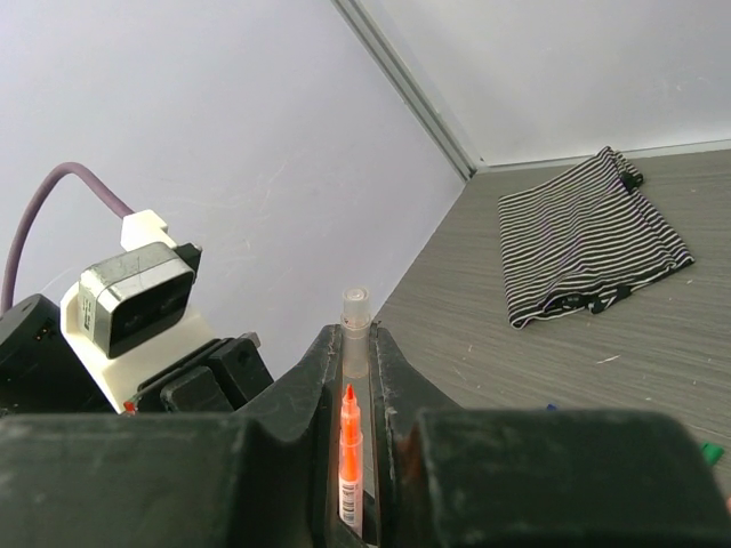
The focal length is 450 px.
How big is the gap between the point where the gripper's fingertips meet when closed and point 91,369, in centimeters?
12.9

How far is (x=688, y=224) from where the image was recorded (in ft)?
1.75

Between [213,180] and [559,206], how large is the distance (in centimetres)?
54.7

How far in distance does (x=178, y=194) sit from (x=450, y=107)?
529mm

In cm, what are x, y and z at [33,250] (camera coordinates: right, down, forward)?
(-45.0, -4.0, 61.3)

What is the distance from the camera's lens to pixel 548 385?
52.0 centimetres

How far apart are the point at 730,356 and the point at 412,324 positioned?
0.43 metres

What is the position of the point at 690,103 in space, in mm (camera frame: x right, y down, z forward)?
(433, -230, 581)

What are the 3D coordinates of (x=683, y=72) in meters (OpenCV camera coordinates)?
(0.407, -0.259, 0.557)

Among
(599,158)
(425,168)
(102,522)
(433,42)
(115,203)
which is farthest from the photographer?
(425,168)

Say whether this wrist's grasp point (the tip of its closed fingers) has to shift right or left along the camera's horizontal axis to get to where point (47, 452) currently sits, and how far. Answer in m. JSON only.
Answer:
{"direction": "left", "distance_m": 0.021}

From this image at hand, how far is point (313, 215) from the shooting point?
2.689 ft

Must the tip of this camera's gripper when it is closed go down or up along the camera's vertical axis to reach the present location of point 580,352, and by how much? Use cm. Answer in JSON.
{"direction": "down", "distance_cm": 6.7}

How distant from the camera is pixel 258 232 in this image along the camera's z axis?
2.531ft

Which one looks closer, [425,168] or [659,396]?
[659,396]

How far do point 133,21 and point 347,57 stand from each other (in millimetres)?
352

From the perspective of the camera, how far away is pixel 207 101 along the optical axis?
2.294 feet

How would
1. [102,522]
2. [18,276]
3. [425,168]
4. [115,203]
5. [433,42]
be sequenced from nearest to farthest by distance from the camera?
[102,522] → [115,203] → [18,276] → [433,42] → [425,168]

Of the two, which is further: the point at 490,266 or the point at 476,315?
the point at 490,266

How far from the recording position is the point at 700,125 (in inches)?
23.39

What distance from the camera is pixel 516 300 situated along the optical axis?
2.020 ft

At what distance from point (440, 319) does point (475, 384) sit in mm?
149

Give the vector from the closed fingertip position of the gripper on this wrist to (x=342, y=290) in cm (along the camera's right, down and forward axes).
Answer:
(-3.1, 0.4, 72.4)

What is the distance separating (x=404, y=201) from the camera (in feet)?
3.02

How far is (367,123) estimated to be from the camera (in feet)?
2.79

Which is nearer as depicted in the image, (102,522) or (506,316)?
(102,522)

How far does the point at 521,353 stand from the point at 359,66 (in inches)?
23.08
